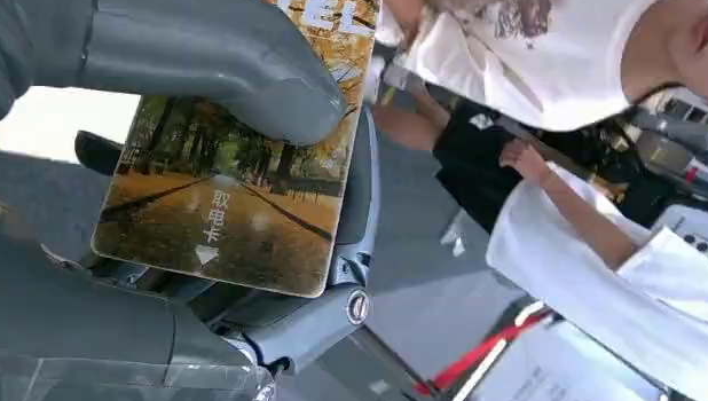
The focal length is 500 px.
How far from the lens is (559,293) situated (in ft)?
4.01

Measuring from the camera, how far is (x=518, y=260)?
1.30m

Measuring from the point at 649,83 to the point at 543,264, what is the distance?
56.5cm

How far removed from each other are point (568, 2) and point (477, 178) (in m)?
0.72

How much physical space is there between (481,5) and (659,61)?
29.3 cm

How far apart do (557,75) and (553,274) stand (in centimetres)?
55.7

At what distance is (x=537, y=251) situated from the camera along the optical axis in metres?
1.25

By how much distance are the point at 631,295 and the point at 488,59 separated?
0.61 m

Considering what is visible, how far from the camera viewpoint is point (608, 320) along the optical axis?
1139 millimetres

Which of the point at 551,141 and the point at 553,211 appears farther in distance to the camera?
the point at 551,141

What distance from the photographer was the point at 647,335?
1083mm

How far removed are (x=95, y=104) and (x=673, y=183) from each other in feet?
5.43

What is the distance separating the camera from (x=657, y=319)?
1.07m

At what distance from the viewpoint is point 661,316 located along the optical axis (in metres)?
1.06

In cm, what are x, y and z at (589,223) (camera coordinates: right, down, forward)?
(52.8, 5.2, 114.1)

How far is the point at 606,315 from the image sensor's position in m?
1.14

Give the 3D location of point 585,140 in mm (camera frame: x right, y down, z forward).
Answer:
(813, -213, 1777)

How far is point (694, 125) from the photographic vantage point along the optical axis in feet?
4.93

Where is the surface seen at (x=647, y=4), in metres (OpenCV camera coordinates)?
(0.444, -0.299, 0.762)
